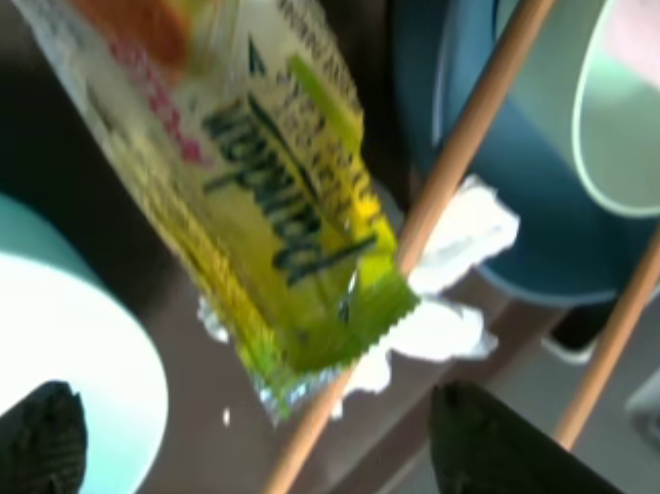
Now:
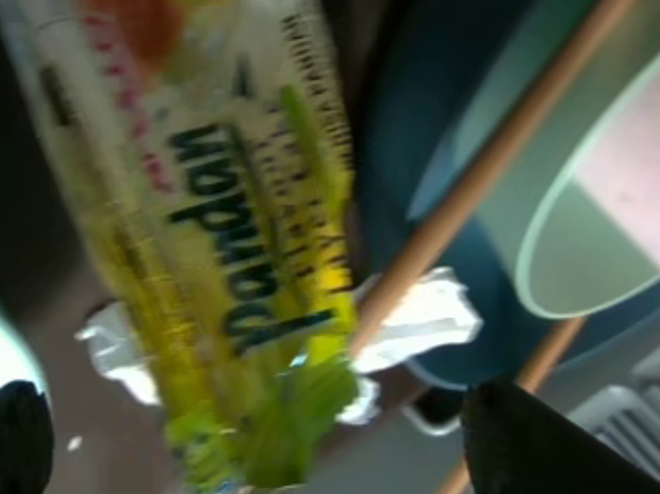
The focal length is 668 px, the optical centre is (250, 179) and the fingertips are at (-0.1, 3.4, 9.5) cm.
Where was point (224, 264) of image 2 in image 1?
[268, 213]
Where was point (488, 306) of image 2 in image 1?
[578, 216]
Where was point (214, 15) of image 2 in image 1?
[214, 13]
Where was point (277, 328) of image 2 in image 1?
[327, 258]
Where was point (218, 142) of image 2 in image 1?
[244, 115]
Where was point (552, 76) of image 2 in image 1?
out of view
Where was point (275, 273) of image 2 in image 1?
[317, 213]
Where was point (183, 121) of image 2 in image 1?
[210, 106]
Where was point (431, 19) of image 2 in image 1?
out of view
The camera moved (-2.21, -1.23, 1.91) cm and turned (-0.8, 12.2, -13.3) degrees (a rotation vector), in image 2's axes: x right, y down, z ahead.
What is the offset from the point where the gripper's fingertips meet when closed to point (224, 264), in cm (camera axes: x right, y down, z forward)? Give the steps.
Match in image 1: (268, 213)
Lens distortion: small
With the camera's turn undone = (268, 213) rotated by (0.8, -12.2, 13.3) degrees = (118, 191)
Parallax in x = 118 − 224 = -106 px
Pixels from centre = 118 − 250 = -132 px
Depth = (focal length × move right − pixels from centre × move ahead) / parallax = (668 × (-2.21) − (-132) × 1.91) / (-106) = (-1476.28 − (-252.12)) / (-106) = -1224.16 / (-106) = 11.5 cm
Right of the camera = (x − centre x) × depth / focal length = (224 − 250) × 11.5 / 668 = -0.4 cm
Down from the camera = (y − centre y) × depth / focal length = (264 − 179) × 11.5 / 668 = 1.5 cm
Offset = (right, down, depth) − fingertips = (-0.4, 1.5, 11.5) − (-0.1, 3.4, 9.5) = (-0.3, -1.9, 2.0) cm
Between the fingers? no
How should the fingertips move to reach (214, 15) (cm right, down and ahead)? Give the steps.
Match in image 1: (214, 13)
Lens distortion: small
With the camera's turn undone = (214, 13) rotated by (0.8, -12.2, 13.3) degrees = (111, -23)
Parallax in x = 111 − 214 = -103 px
Pixels from centre = 111 − 250 = -139 px
Depth = (focal length × move right − pixels from centre × move ahead) / parallax = (668 × (-2.21) − (-139) × 1.91) / (-103) = (-1476.28 − (-265.49)) / (-103) = -1210.79 / (-103) = 11.8 cm
Right of the camera = (x − centre x) × depth / focal length = (214 − 250) × 11.8 / 668 = -0.6 cm
Down from the camera = (y − centre y) × depth / focal length = (15 − 179) × 11.8 / 668 = -2.9 cm
Offset = (right, down, depth) − fingertips = (-0.6, -2.9, 11.8) − (-0.1, 3.4, 9.5) = (-0.5, -6.3, 2.3) cm
Between the fingers? no
